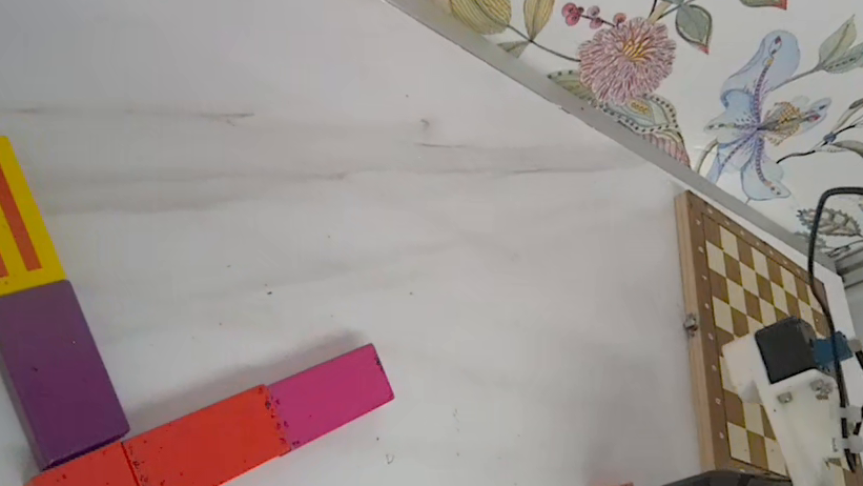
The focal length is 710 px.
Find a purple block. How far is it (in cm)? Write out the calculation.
Pixel: (33, 322)
Endpoints: (22, 290), (85, 452)
Size in pixels = sqrt((85 - 22)^2 + (452 - 290)^2) = 174 px
Real size ≈ 6.0 cm
Depth = focal length * real size / size in pixels = 710 * 6.0 / 174 = 24.5 cm
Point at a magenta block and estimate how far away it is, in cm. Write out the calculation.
Pixel: (334, 391)
Endpoints: (278, 418), (384, 374)
Size in pixels = sqrt((384 - 278)^2 + (418 - 374)^2) = 115 px
Real size ≈ 5.5 cm
Depth = focal length * real size / size in pixels = 710 * 5.5 / 115 = 34.0 cm
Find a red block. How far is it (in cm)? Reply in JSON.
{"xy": [194, 453], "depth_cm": 27.7}
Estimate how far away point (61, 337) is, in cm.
26.1
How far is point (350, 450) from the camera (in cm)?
33.9
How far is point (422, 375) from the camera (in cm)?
38.2
